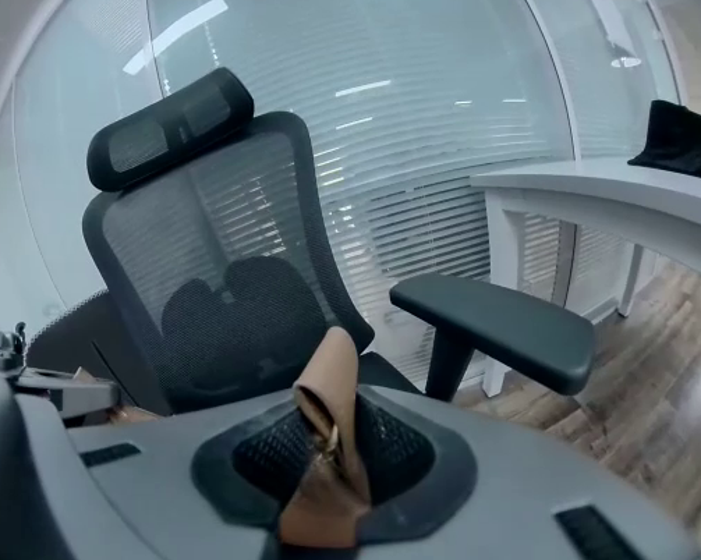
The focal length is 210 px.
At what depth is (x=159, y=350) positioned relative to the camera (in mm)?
315

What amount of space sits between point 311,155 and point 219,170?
0.611 ft

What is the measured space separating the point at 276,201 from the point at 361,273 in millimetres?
260

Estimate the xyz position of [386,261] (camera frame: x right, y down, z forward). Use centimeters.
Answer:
(8.8, -4.6, 50.9)

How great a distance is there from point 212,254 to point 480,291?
1.425 feet

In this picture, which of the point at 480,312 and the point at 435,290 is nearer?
the point at 480,312

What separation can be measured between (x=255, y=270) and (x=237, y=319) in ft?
0.324

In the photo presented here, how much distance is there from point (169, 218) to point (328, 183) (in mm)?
340

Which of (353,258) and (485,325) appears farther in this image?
(353,258)

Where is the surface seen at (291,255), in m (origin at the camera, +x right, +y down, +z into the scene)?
(-0.110, -0.046, 0.384)

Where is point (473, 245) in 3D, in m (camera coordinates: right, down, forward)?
(0.316, -0.087, 0.502)

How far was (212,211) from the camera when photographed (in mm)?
348

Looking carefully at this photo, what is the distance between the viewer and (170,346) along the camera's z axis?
1.053 feet

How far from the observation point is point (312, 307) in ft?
1.304

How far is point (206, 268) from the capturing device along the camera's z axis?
345mm

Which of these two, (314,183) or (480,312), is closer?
(480,312)

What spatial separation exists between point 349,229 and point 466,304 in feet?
1.052

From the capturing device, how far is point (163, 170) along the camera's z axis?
30.7cm

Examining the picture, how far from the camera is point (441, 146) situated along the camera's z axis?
413 millimetres

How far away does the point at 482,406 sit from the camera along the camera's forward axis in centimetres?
70.0

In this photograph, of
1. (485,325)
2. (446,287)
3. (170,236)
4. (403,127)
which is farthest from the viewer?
(403,127)

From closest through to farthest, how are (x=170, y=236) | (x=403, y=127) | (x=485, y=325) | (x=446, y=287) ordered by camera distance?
(x=485, y=325)
(x=446, y=287)
(x=170, y=236)
(x=403, y=127)

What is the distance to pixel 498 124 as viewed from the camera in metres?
0.390
